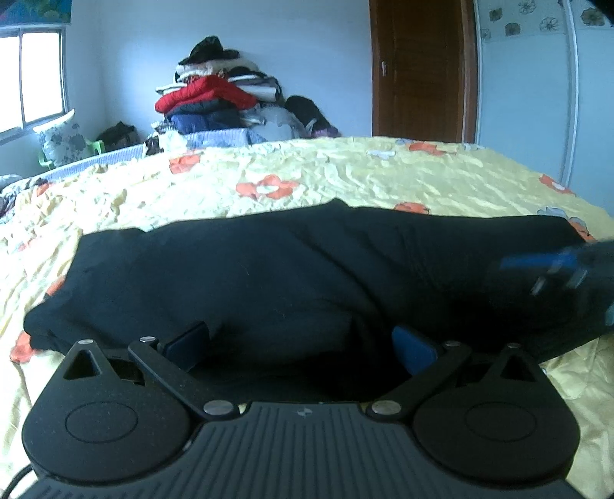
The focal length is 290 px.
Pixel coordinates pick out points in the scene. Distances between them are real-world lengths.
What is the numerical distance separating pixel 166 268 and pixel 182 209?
195 millimetres

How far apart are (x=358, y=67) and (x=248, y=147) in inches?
78.59

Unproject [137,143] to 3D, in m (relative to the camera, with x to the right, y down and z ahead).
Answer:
(-1.616, -1.095, 2.252)

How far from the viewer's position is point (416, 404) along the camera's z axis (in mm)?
60

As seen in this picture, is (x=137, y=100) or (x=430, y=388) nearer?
(x=430, y=388)

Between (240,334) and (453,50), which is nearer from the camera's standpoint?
(240,334)

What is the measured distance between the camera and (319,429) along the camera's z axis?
0.173 feet

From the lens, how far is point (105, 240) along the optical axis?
0.237 metres

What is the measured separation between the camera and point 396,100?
2.087m

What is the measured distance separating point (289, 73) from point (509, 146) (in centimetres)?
184.0

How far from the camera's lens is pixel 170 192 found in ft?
1.402

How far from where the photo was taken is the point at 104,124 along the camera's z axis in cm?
206.4

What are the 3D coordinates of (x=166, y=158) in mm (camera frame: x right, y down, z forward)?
(-365, -259, 655)

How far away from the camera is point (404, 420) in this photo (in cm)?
5.7

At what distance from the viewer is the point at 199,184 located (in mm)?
452

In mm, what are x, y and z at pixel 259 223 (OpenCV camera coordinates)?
(-41, -29, 246)

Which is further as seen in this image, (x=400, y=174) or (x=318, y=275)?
(x=400, y=174)

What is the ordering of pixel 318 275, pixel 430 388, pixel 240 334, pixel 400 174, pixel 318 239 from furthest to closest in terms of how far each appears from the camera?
pixel 400 174
pixel 318 239
pixel 318 275
pixel 240 334
pixel 430 388

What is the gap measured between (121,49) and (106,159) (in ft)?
6.681

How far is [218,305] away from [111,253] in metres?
0.137

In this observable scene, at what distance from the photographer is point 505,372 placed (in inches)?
2.77

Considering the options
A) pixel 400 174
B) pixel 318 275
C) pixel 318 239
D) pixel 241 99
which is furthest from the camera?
pixel 241 99

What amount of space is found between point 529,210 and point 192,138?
110.0 centimetres
